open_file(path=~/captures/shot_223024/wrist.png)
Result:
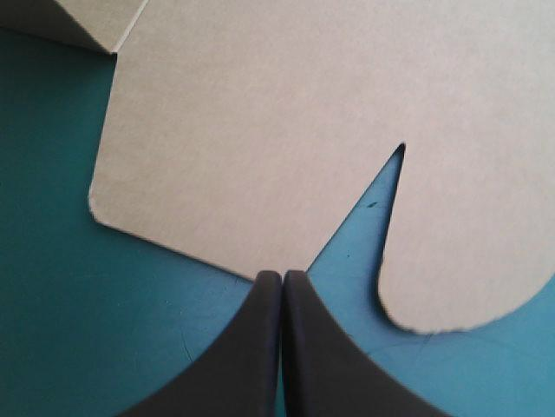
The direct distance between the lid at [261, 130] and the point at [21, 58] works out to 6.0 in.
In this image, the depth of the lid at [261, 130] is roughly 9.7 in.
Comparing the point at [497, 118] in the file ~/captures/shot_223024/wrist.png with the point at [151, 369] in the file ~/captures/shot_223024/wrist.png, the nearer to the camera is the point at [151, 369] in the file ~/captures/shot_223024/wrist.png.
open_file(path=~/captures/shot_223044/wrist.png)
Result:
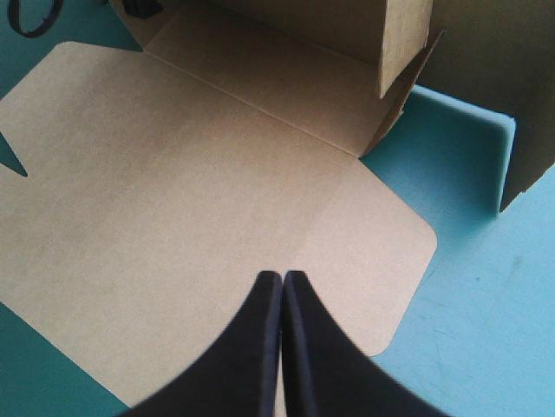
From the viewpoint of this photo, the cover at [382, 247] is 14.9 in away.
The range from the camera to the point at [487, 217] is 15.1 in.
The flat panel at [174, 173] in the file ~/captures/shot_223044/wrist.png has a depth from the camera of 16.7 in.
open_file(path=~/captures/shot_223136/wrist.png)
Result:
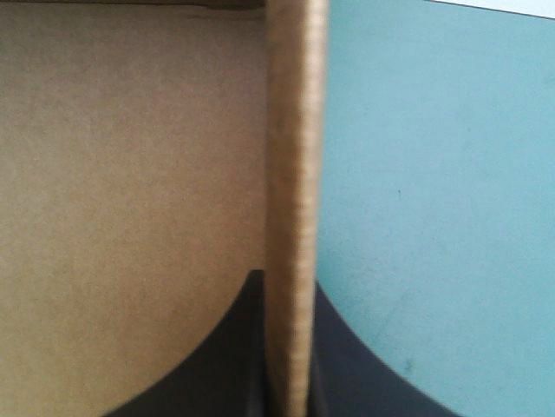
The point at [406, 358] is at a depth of 13.7 in.
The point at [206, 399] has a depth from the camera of 2.5 in.
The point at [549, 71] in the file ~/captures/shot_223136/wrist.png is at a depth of 16.0 in.
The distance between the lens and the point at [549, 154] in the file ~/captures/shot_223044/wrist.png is 11.8 in.
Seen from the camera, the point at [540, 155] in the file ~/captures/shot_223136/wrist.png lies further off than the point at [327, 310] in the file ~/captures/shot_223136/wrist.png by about 11.4 in.
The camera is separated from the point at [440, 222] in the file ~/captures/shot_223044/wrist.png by 15.1 in.
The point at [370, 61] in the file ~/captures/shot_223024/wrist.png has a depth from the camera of 10.3 in.
